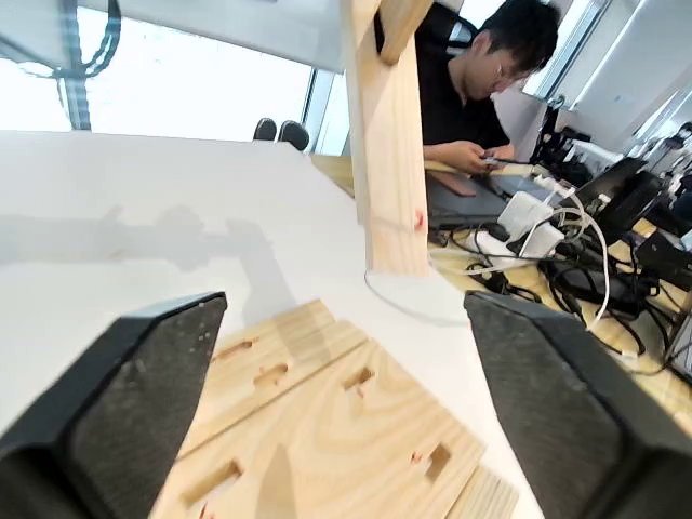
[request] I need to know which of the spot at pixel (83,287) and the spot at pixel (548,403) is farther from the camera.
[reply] the spot at pixel (83,287)
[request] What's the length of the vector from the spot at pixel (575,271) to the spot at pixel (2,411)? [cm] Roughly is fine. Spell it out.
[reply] eighty centimetres
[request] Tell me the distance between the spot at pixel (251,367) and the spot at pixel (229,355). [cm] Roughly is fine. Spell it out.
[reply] two centimetres
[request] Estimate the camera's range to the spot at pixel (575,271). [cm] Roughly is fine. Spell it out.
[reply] sixty-four centimetres
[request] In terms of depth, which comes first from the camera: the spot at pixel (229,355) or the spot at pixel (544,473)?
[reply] the spot at pixel (544,473)
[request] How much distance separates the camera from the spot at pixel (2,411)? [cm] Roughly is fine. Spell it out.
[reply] twenty-one centimetres
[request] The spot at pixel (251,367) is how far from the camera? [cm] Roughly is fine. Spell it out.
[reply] twenty-seven centimetres
